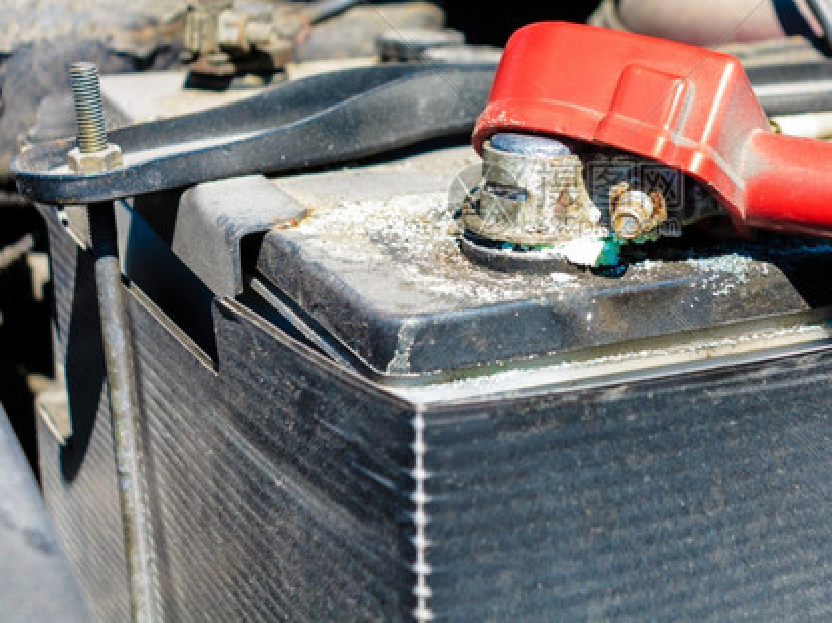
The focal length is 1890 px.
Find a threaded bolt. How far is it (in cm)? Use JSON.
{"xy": [91, 123], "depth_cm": 45.1}
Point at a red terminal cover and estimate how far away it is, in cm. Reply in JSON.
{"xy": [684, 127], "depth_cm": 40.1}
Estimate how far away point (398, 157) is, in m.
0.509
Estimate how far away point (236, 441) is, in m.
0.427
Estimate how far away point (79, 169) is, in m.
0.451
